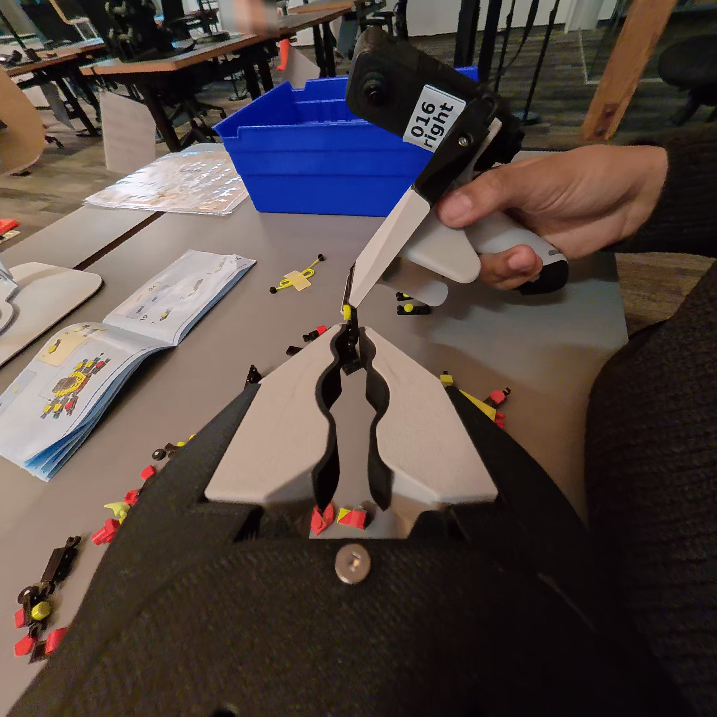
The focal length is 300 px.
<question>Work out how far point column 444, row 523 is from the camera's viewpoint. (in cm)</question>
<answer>About 5.9 cm.</answer>
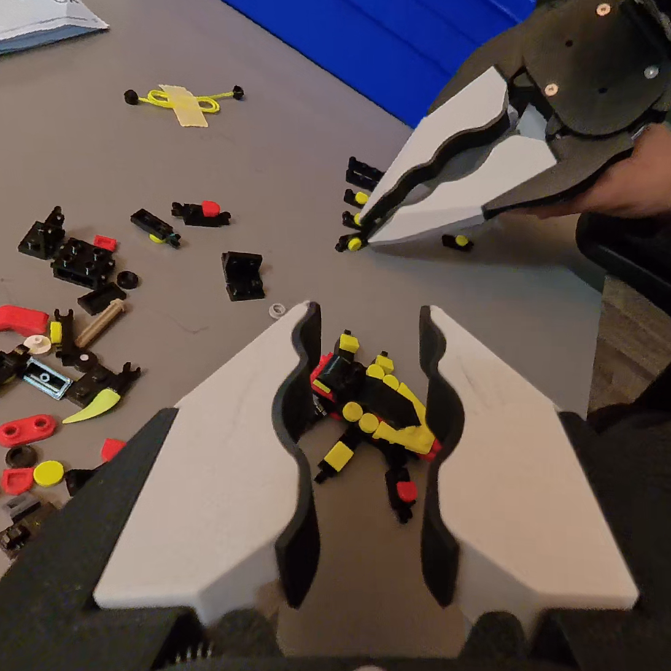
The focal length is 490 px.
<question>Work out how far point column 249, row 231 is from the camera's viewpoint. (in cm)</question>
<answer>About 26.2 cm.</answer>
